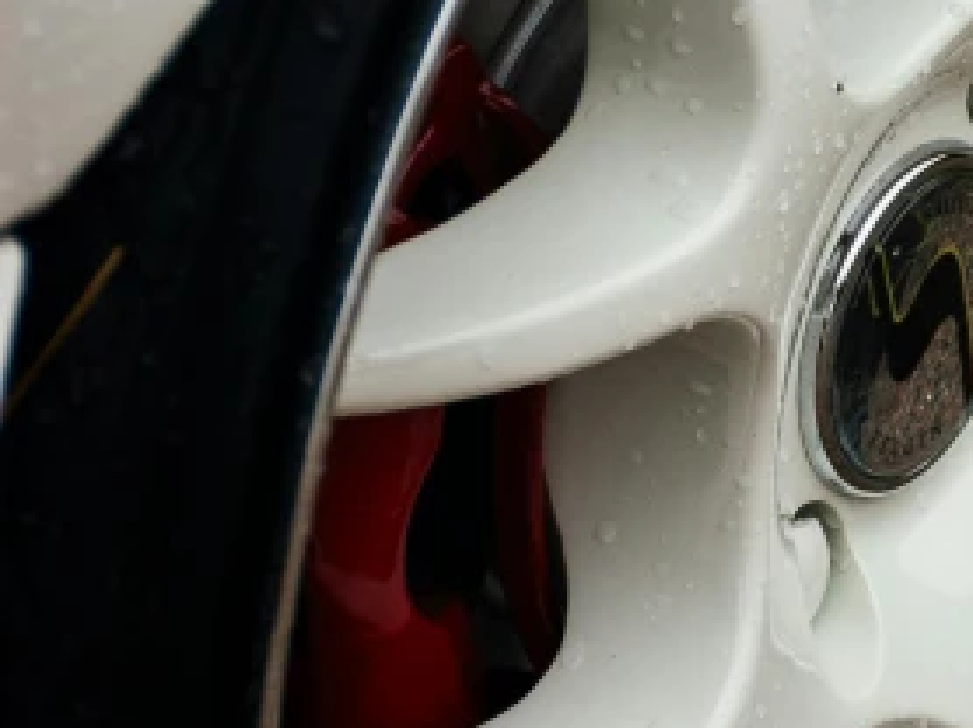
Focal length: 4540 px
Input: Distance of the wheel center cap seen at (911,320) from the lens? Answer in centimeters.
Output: I'd say 86.2 centimeters.
